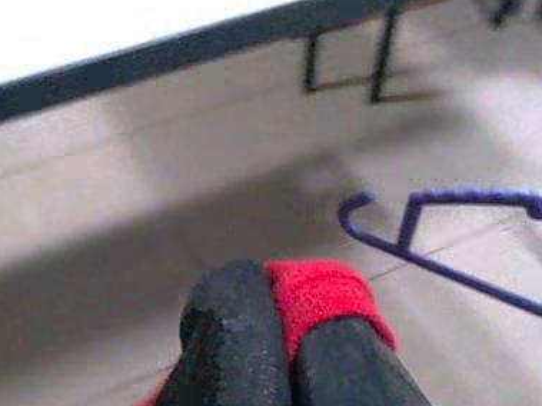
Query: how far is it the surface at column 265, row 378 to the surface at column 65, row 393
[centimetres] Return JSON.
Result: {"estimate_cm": 85.5}
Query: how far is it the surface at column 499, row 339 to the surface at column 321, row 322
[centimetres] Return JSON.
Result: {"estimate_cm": 95.2}
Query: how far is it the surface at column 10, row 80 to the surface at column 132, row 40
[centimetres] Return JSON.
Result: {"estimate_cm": 4.4}
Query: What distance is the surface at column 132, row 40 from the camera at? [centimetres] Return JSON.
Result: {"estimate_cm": 20.4}
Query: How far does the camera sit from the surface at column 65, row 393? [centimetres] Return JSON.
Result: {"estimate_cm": 81.7}
